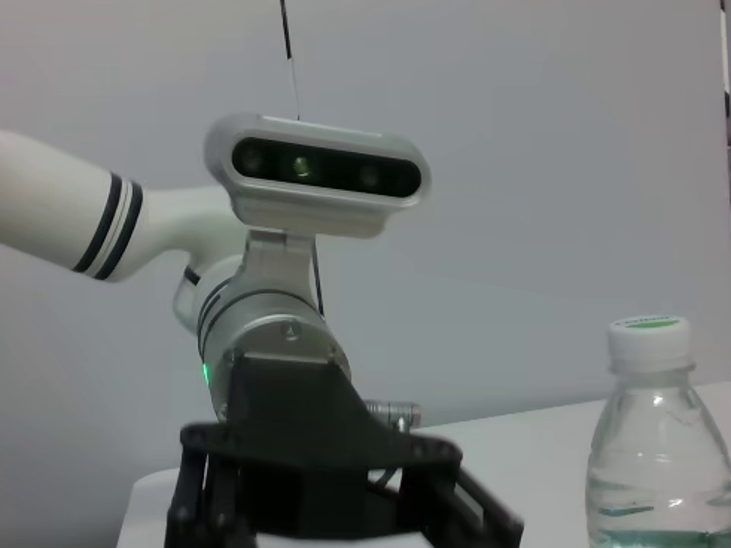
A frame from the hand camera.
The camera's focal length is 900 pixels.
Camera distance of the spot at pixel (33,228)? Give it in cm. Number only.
49.7
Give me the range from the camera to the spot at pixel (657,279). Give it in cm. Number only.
88.7
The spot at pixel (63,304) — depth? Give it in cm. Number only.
80.8
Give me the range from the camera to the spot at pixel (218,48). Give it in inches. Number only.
32.2
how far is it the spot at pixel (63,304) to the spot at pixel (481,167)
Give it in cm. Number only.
40.5
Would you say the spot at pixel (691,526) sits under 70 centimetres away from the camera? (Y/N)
Y
